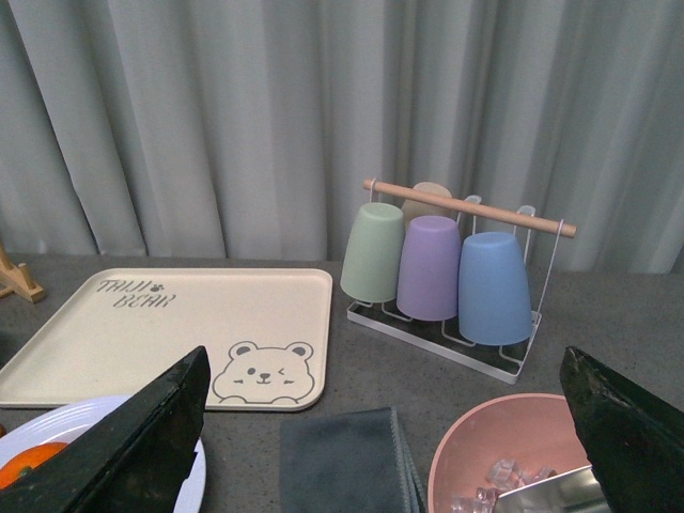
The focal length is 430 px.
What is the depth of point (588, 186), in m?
0.648
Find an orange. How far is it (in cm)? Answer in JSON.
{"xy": [36, 454], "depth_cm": 35.2}
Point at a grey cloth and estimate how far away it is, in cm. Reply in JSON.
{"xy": [347, 462], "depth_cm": 38.2}
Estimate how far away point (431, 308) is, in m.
0.474
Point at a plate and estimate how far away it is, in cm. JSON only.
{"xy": [70, 421], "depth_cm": 41.9}
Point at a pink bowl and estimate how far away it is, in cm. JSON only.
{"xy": [526, 428], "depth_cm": 34.3}
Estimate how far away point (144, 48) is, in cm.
54.8
